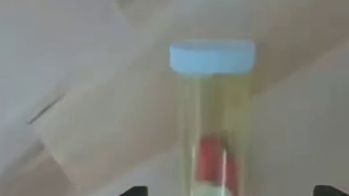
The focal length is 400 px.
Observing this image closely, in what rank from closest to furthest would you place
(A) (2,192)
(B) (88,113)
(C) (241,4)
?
(C) (241,4) → (B) (88,113) → (A) (2,192)

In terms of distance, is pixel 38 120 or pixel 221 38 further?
pixel 38 120

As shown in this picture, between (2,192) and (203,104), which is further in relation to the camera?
(2,192)

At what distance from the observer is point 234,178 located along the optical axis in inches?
5.75

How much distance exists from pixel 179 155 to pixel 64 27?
64mm

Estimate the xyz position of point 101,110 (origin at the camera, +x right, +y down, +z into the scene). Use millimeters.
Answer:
(-28, 5, 156)

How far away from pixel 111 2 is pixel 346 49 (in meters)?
0.081

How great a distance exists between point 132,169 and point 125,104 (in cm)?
2.7

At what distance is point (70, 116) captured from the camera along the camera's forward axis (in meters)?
0.160

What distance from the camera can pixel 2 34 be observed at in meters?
0.160

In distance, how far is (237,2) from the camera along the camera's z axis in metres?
0.132

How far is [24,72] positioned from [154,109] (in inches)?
2.18

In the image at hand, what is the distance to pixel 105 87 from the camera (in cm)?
15.2

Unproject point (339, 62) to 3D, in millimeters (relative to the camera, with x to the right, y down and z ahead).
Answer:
(54, -12, 128)

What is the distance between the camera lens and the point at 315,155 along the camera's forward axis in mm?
136

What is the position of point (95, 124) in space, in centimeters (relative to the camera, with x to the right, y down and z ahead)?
(-3.0, 1.1, 15.7)

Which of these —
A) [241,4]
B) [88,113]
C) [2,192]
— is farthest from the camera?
[2,192]

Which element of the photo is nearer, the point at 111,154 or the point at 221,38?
the point at 221,38

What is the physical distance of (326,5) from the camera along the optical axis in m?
0.125

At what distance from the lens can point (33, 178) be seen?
0.172 metres

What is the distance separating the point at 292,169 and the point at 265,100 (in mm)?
27

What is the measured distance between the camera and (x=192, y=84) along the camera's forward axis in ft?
0.468

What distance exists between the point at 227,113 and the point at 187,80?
1.8 cm
